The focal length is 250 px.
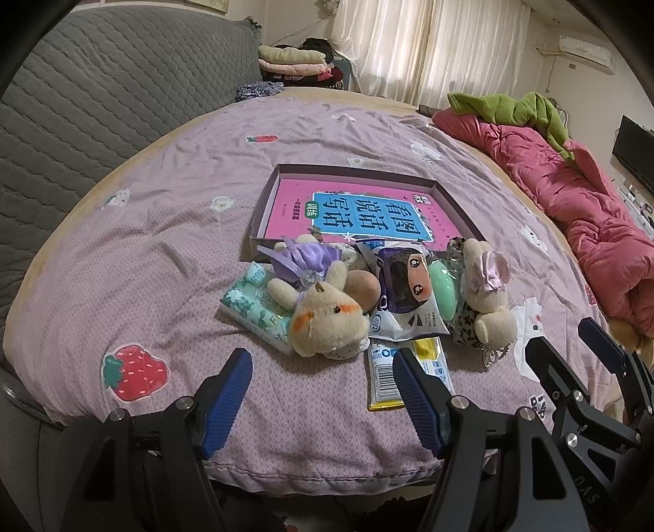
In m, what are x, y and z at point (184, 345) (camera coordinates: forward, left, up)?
(0.195, 0.124, -0.053)

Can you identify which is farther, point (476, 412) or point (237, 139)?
point (237, 139)

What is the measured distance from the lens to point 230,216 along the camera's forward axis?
1.069 feet

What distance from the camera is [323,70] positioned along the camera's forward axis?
1.33 m

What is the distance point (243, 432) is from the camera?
163 mm

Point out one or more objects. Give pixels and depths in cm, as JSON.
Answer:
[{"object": "box", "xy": [262, 213], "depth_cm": 30.2}, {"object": "pink book", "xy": [360, 213], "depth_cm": 35.2}, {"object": "bears", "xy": [327, 323], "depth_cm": 17.7}]

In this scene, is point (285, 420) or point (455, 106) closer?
point (285, 420)

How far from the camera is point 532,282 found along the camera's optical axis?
12.02 inches

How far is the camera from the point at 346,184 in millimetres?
417

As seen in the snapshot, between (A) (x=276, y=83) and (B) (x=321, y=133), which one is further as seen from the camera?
(A) (x=276, y=83)

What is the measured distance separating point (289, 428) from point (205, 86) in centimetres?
119.2

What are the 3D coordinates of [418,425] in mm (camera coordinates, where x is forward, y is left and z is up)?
(80, -36, -53)

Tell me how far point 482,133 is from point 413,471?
1.17 m

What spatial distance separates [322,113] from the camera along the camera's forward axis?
713 mm

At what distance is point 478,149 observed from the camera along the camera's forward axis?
82.8 centimetres

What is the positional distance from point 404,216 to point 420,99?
2.76m

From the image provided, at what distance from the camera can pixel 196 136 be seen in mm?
522

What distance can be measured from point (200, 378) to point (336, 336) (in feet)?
0.39
